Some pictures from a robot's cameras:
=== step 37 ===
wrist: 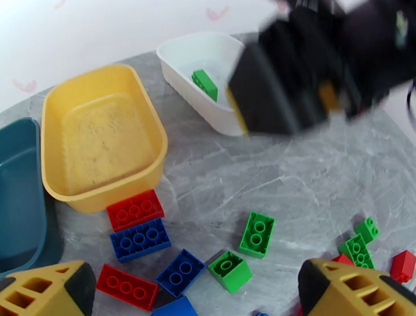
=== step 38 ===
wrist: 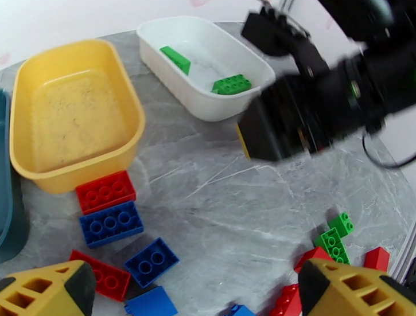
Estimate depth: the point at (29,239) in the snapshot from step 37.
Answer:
24.4 cm
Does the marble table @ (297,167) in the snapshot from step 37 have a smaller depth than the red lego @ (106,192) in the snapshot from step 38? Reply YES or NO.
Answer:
NO
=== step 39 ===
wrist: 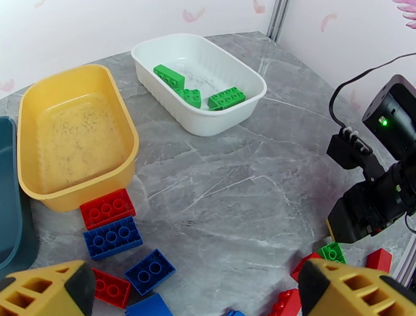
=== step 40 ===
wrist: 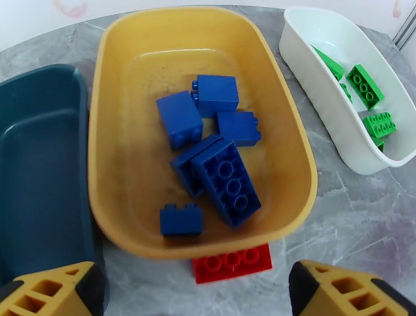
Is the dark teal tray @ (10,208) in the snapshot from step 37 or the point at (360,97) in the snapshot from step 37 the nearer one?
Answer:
the point at (360,97) in the snapshot from step 37
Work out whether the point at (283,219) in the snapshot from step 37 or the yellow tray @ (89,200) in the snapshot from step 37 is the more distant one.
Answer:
the point at (283,219) in the snapshot from step 37
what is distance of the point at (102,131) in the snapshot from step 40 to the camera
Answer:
17.6 cm
